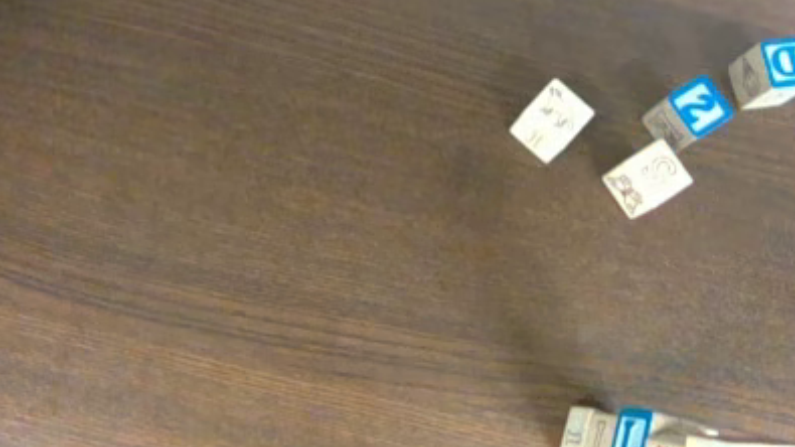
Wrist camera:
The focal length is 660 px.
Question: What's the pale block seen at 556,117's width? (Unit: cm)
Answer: 3.9

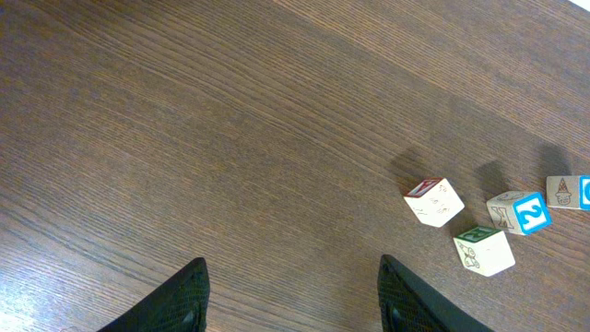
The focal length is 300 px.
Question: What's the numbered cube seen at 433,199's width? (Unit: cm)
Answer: 3.7

